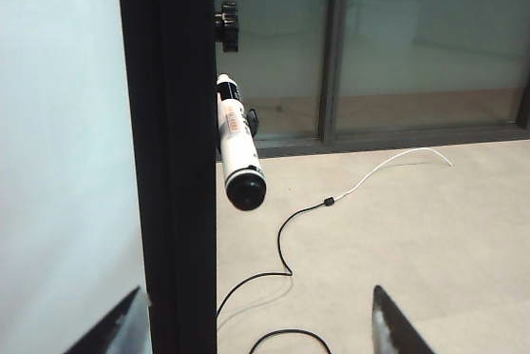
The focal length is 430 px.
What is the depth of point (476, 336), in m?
1.144
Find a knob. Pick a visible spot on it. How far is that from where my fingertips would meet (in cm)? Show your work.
Where the fingertips would meet: at (261, 292), depth ≈ 9.6 cm
Knob: at (225, 18), depth ≈ 18.2 cm
Ahead = object depth - fingertip depth = 18.2 - 9.6 = 8.6 cm
Right of the fingertips ≈ -2.3 cm
Down from the fingertips ≈ -8.2 cm
Total distance = sqrt(ahead^2 + right^2 + down^2) = sqrt(8.6^2 + (-2.3)^2 + (-8.2)^2) = 12.1 cm
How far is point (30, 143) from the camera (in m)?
0.194
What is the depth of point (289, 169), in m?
1.858
